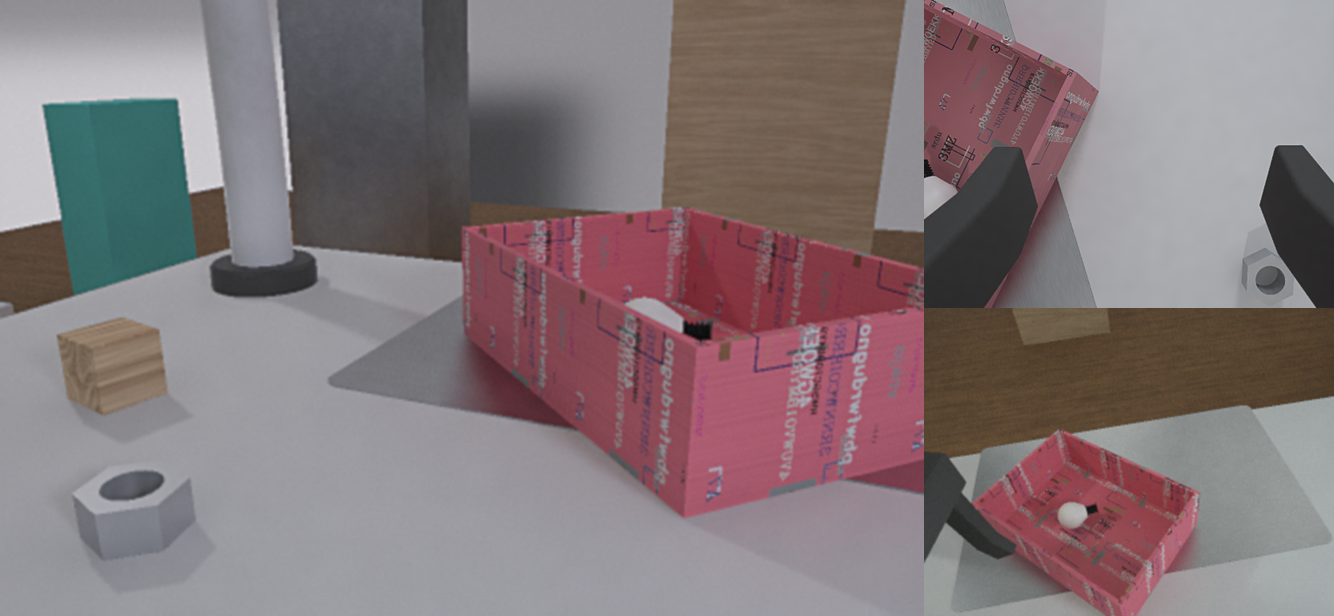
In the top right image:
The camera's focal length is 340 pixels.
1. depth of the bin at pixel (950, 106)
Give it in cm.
33.0
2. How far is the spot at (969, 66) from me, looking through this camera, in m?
0.327
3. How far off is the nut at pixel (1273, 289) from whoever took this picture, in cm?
28.7
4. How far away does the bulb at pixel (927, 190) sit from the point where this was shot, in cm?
29.6
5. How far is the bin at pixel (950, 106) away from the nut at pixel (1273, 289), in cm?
33.8
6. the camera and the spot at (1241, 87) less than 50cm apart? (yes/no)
yes
